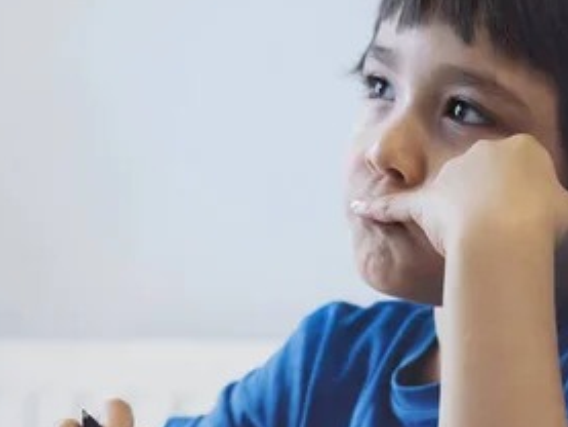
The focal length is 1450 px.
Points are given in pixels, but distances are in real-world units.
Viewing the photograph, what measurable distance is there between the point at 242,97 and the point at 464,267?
0.80m

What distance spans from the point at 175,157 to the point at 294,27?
192 mm

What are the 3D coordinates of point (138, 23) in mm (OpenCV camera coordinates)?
(-154, -201, 1545)

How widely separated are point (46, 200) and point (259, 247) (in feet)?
0.94

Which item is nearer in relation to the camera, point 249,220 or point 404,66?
point 404,66

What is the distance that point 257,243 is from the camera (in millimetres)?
1458

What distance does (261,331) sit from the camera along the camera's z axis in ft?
4.78

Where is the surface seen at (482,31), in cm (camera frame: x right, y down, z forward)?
(11, -10, 80)

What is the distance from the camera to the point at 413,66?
2.65ft

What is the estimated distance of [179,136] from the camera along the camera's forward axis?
4.97 ft

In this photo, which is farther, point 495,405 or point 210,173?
point 210,173

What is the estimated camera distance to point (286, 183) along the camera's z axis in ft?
4.73

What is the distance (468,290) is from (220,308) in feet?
2.68

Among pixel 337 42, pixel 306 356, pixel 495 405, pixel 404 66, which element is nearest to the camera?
pixel 495 405

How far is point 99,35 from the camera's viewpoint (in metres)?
1.57

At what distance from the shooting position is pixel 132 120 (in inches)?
60.9

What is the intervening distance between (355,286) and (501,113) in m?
0.60

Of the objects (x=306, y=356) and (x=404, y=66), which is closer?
(x=404, y=66)

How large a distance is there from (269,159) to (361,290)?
17cm

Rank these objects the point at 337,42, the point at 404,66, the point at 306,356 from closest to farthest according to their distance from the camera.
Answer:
the point at 404,66
the point at 306,356
the point at 337,42

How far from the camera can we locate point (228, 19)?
58.4 inches

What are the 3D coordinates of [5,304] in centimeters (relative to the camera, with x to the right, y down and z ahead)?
(-31, 10, 164)

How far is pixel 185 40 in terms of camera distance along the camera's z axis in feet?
4.96
